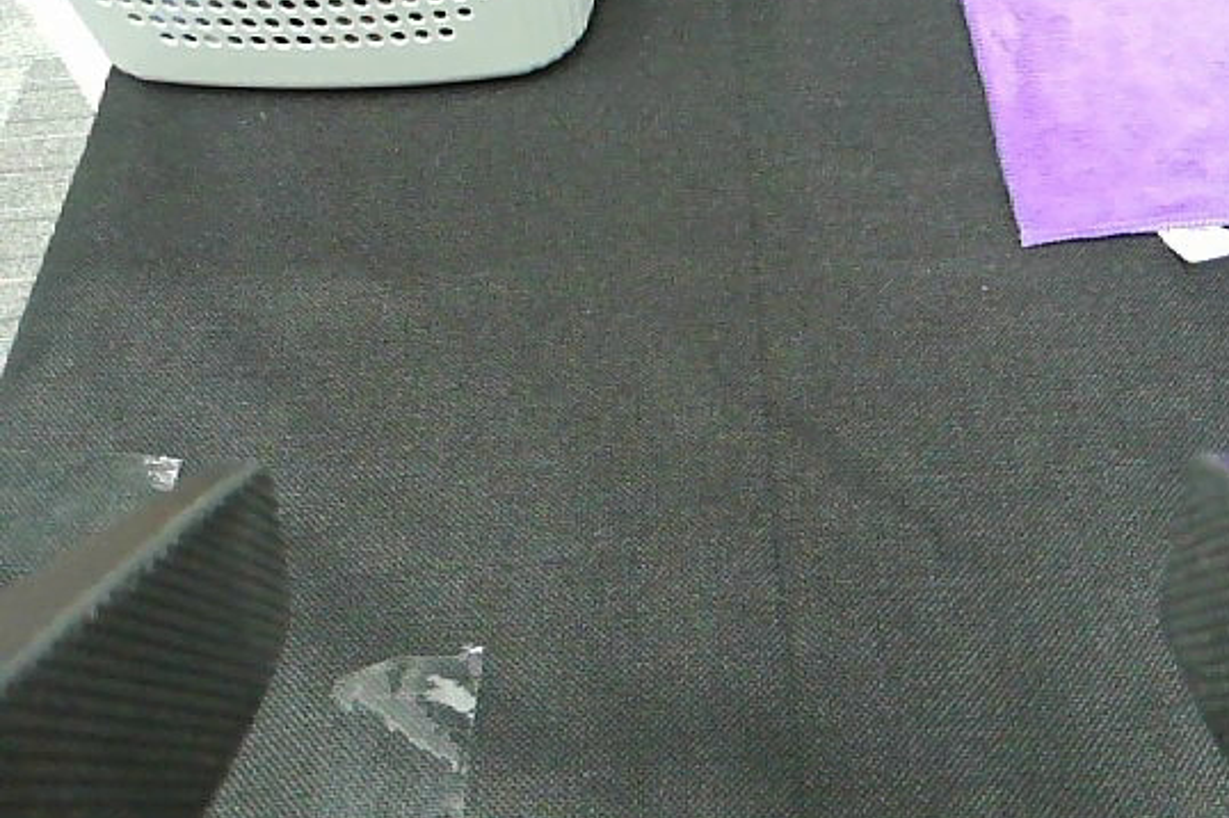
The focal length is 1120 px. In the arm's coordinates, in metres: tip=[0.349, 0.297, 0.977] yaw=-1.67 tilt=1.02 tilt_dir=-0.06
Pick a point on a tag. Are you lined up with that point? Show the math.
Tag: at (1202, 243)
Spot straight below the gripper: below the image
Error right in the image: about 0.145 m
Error up in the image: about 0.172 m
Image right, in the arm's axes = (cos(yaw), sin(yaw)) = (cos(-1.67), sin(-1.67)) = (-0.099, -0.995)
Image up, in the arm's axes = (-sin(yaw), cos(yaw)) = (0.995, -0.099)
Move = error right * image right + error up * image up = 0.145 * (-0.099, -0.995) + 0.172 * (0.995, -0.099) = (0.157, -0.161) m
New position = tip + move = (0.349, 0.297) + (0.157, -0.161) = (0.506, 0.136) m
Distance to move = sqrt(0.157^2 + (-0.161)^2) = 0.225 m
Lined up (within 0.02 m)? 0.225 >= 0.02, so no
